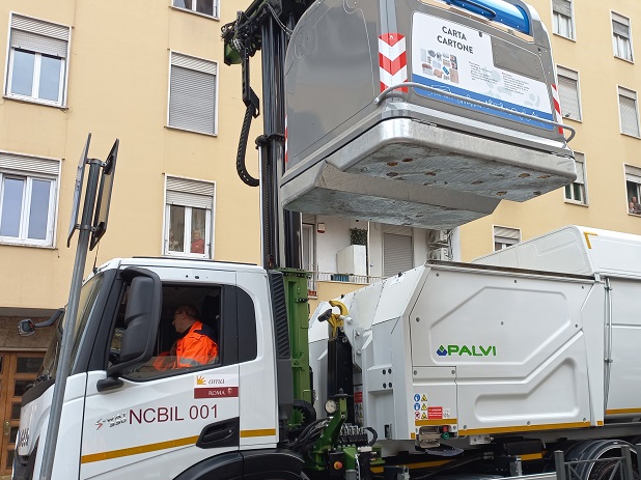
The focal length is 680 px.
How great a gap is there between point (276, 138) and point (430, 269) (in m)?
1.72

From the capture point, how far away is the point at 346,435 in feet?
17.5

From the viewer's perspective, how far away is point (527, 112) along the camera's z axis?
181 inches

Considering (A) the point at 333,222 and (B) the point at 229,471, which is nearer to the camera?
(B) the point at 229,471

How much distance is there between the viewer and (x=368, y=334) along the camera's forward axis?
585 cm

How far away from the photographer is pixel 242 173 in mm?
6530

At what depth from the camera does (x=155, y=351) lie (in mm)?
4673

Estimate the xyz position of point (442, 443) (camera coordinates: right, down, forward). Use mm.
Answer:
(1011, 1689, 5553)

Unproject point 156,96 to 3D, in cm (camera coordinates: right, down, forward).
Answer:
(-326, -284, 1411)

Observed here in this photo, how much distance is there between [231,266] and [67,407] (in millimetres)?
1483

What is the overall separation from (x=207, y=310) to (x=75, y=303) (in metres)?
1.77

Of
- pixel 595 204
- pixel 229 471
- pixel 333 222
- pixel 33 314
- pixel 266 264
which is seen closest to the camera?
pixel 229 471

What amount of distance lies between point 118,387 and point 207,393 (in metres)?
0.59

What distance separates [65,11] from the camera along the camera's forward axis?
13.8 metres

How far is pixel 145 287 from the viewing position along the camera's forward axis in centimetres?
434

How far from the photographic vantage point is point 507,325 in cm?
592

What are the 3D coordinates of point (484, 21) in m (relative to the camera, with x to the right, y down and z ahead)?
(1.13, -1.51, 4.72)

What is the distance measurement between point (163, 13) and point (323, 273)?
6.33m

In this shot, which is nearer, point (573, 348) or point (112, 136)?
point (573, 348)

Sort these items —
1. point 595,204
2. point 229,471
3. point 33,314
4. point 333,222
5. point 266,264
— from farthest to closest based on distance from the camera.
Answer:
point 595,204, point 333,222, point 33,314, point 266,264, point 229,471

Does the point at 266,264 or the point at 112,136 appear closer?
the point at 266,264

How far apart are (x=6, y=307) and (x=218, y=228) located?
406 centimetres

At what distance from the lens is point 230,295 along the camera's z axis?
5.02m
